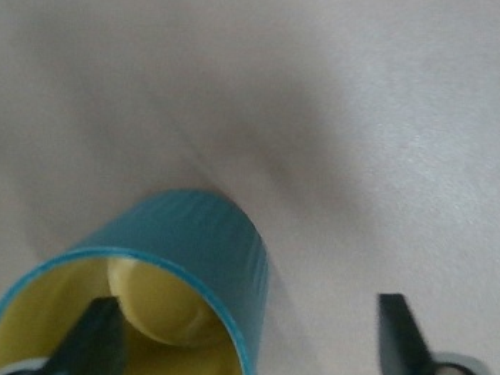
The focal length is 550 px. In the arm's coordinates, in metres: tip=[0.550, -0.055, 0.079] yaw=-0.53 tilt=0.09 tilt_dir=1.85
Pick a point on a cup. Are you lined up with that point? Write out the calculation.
Cup: pixel (146, 325)
Spot straight below the gripper: (250, 311)
Gap right in the picture: about -0.053 m
Gap up in the picture: about -0.034 m
Picture right, in the arm's axes = (cos(yaw), sin(yaw)) = (cos(-0.53), sin(-0.53)) = (0.863, -0.506)
Picture up, in the arm's axes = (-sin(yaw), cos(yaw)) = (0.506, 0.863)
Move = gap right * picture right + gap up * picture up = -0.053 * (0.863, -0.506) + (-0.034) * (0.506, 0.863) = (-0.063, -0.003) m
Goal = tip + move = (0.550, -0.055) + (-0.063, -0.003) = (0.487, -0.058) m
Distance to move = sqrt((-0.063)^2 + (-0.003)^2) = 0.063 m
Lined up (within 0.02 m)? 0.063 >= 0.02, so no
